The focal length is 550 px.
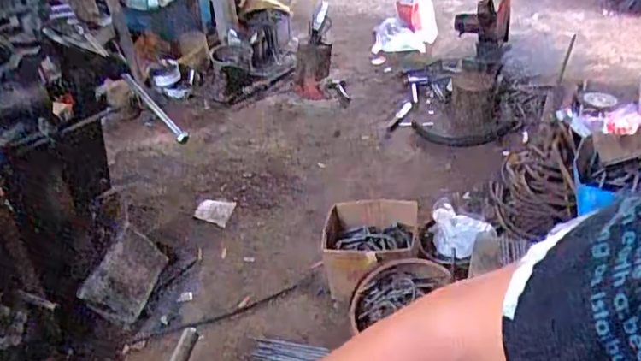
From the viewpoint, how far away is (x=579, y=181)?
69.52 inches

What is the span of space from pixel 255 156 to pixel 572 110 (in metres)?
1.379

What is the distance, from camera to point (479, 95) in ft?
8.541

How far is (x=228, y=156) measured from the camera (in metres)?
2.620

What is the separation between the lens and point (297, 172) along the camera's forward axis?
8.594 feet

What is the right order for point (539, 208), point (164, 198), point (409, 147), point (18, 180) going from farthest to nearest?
point (409, 147)
point (164, 198)
point (539, 208)
point (18, 180)

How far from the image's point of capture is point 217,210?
2.317m

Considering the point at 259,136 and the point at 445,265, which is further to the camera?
the point at 259,136

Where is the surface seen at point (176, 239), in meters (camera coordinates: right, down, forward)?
(-0.533, 0.217, 2.046)

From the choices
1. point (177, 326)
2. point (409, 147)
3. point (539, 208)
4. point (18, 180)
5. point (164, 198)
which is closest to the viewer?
point (18, 180)

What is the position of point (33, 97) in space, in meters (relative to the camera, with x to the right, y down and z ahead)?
(-0.766, -0.220, 1.476)

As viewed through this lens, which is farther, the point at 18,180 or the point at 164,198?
the point at 164,198

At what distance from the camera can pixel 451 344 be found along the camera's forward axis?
322mm

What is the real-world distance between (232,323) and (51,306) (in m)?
0.540

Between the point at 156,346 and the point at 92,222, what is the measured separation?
43.9cm

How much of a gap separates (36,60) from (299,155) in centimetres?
132.4

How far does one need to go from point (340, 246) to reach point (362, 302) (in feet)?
0.747

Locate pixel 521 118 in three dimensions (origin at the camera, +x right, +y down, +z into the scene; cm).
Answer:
(98.7, -30.4, 271.0)

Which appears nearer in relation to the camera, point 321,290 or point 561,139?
point 321,290

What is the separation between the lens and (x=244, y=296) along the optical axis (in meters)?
1.850

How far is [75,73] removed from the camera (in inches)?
67.58

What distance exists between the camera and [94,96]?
5.978ft

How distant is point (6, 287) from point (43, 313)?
125mm
